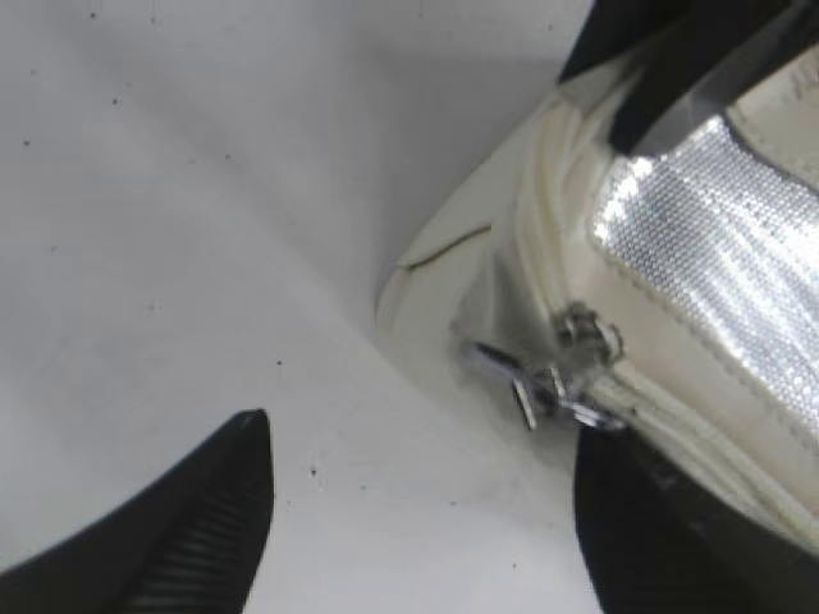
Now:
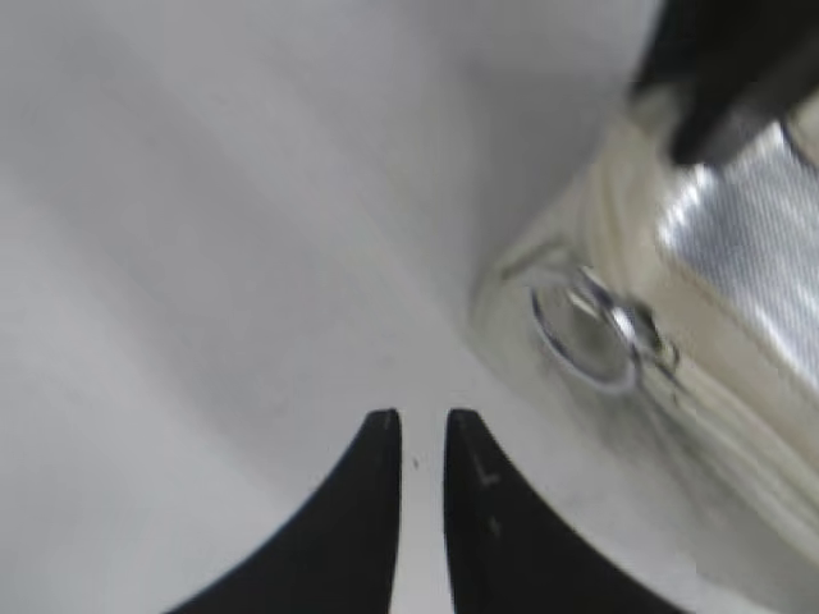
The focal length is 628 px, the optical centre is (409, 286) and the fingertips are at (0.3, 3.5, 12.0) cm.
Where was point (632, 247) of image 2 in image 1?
[569, 244]
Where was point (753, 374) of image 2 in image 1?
[700, 377]
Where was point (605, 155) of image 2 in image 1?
[540, 139]
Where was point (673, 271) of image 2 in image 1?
[610, 268]
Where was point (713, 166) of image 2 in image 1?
[652, 155]
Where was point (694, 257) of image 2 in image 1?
[631, 251]
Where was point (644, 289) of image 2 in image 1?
[582, 292]
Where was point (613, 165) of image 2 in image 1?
[548, 151]
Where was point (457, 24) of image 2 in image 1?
out of view
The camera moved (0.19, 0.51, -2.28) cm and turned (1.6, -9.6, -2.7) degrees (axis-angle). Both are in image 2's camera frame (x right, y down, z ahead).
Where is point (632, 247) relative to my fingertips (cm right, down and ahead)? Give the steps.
Same point in image 1: (569, 244)
Lens distortion: small
Corrected for the turn = (569, 244) rotated by (-1.6, 9.6, 2.7) degrees = (688, 270)
Disparity in x = 688 - 632 = 56 px
Pixels from centre = 688 - 409 = 279 px
Depth = (focal length · move right - pixels from centre · move ahead) / disparity = (628 · 0.19 - 279 · (-2.28)) / 56 = (119.32 - (-636.12)) / 56 = 755.44 / 56 = 13.5 cm
Right of the camera = (x - centre x) · depth / focal length = (632 - 409) · 13.5 / 628 = 4.8 cm
Down from the camera = (y - centre y) · depth / focal length = (247 - 286) · 13.5 / 628 = -0.8 cm
Offset = (right, down, depth) - fingertips = (4.8, -0.8, 13.5) - (0.3, 3.5, 12.0) = (4.5, -4.3, 1.5) cm
Would closing now pinch that exact spot? no
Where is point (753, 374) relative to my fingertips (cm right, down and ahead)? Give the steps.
Same point in image 1: (700, 377)
Lens distortion: small
Corrected for the turn = (700, 377) rotated by (-1.6, 9.6, 2.7) degrees = (836, 423)
Disparity in x = 836 - 753 = 83 px
Pixels from centre = 836 - 409 = 427 px
Depth = (focal length · move right - pixels from centre · move ahead) / disparity = (628 · 0.19 - 427 · (-2.28)) / 83 = (119.32 - (-973.56)) / 83 = 1092.88 / 83 = 13.2 cm
Right of the camera = (x - centre x) · depth / focal length = (753 - 409) · 13.2 / 628 = 7.2 cm
Down from the camera = (y - centre y) · depth / focal length = (374 - 286) · 13.2 / 628 = 1.8 cm
Offset = (right, down, depth) - fingertips = (7.2, 1.8, 13.2) - (0.3, 3.5, 12.0) = (6.9, -1.7, 1.2) cm
Would closing now pinch that exact spot? no
